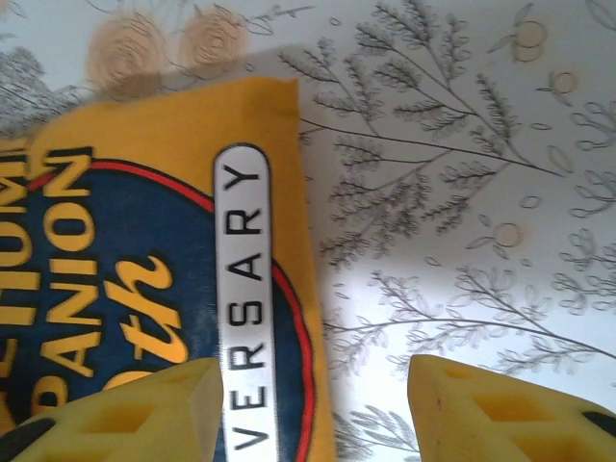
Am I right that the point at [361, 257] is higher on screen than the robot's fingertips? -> Yes.
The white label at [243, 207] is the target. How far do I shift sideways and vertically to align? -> Slide 0.023 m left and 0.027 m up.
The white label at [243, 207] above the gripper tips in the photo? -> Yes.
